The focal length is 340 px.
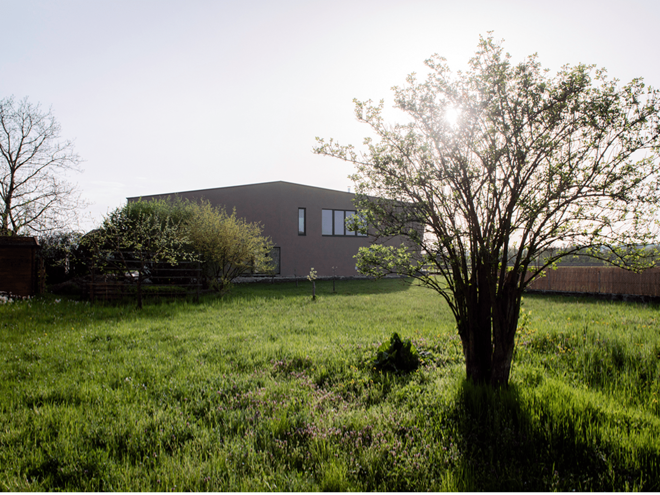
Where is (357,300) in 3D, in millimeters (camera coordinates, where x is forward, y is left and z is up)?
(14445, -1173, -2274)

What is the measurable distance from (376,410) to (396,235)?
2.17m

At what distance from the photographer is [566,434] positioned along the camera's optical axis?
10.5 ft

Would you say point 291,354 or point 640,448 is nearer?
point 640,448

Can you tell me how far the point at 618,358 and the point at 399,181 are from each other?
4790 millimetres

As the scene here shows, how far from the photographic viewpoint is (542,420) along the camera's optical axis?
11.4 ft

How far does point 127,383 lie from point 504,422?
4.99m

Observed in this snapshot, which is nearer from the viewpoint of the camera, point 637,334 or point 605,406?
point 605,406

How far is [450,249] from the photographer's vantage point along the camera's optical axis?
4363mm

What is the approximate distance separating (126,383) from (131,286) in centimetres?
1079

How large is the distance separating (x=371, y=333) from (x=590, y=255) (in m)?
4.90

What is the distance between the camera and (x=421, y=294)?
699 inches

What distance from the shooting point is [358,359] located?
5969mm

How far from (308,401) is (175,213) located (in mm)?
16620

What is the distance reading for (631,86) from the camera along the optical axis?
148 inches

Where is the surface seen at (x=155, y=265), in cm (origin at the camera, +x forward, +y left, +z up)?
(1608, 835, -87)

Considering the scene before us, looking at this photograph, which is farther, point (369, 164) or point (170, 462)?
point (369, 164)

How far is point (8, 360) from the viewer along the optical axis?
603 cm

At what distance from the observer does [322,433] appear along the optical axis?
11.2 feet

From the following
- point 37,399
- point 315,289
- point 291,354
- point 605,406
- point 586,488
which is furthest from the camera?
point 315,289

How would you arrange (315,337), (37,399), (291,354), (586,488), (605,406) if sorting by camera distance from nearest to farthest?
1. (586,488)
2. (605,406)
3. (37,399)
4. (291,354)
5. (315,337)

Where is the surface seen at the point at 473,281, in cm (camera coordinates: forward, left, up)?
(445, -190, -44)

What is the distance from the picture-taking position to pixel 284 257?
84.0ft
